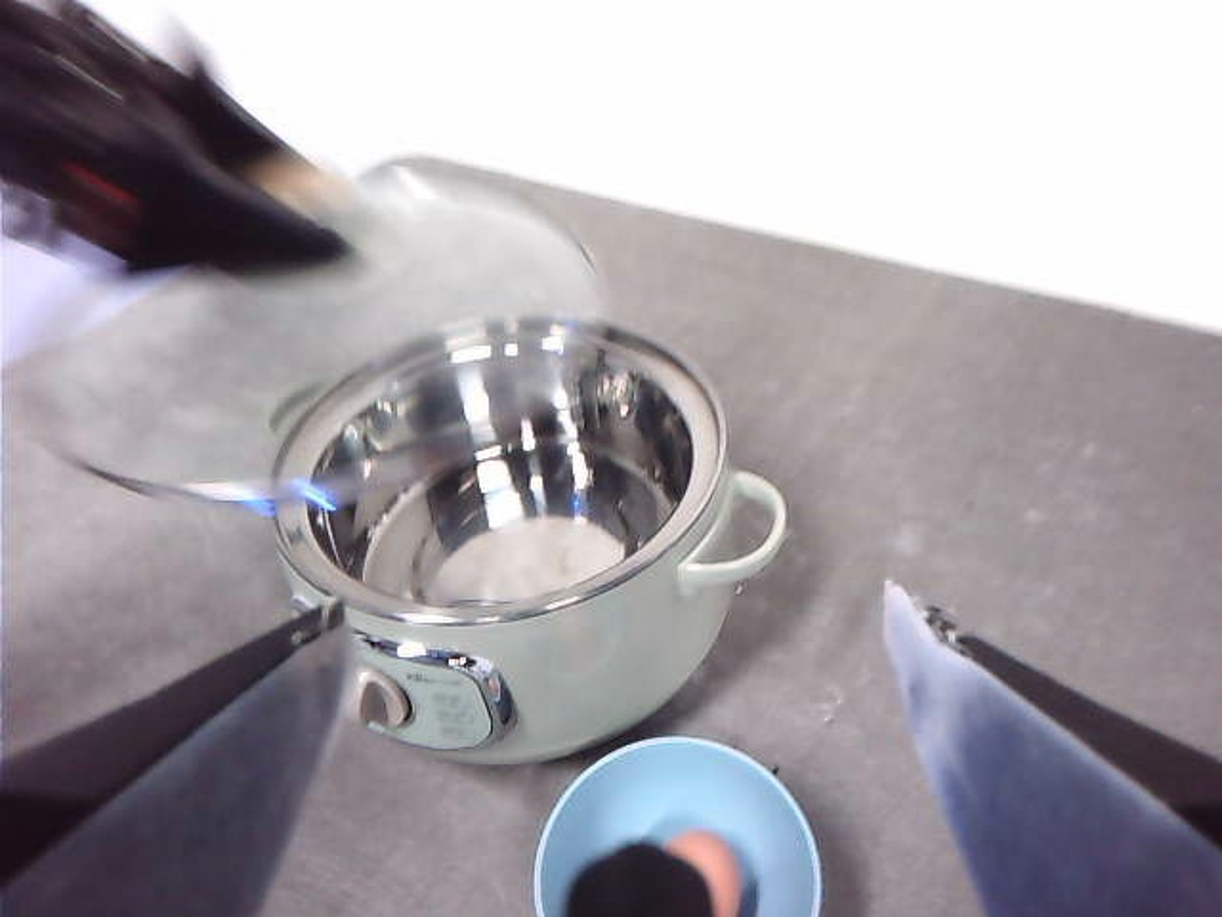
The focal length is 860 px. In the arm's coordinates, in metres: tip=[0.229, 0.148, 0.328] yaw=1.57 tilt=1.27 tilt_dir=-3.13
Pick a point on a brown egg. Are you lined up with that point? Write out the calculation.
Brown egg: pixel (701, 849)
Where the gripper would land if lowered vertically: below the image
Offset right in the image ≈ 0.030 m
Offset up in the image ≈ 0.105 m
Image right, in the arm's axes = (cos(yaw), sin(yaw)) = (cos(1.57), sin(1.57)) = (0.001, 1.000)
Image up, in the arm's axes = (-sin(yaw), cos(yaw)) = (-1.000, 0.001)
Move = offset right · image right + offset up · image up = 0.030 · (0.001, 1.000) + 0.105 · (-1.000, 0.001) = (-0.105, 0.030) m
New position = tip + move = (0.229, 0.148) + (-0.105, 0.030) = (0.124, 0.178) m
Distance to move = √((-0.105)² + 0.030²) = 0.109 m
Lined up (within 0.02 m)? 0.109 ≥ 0.02, so no
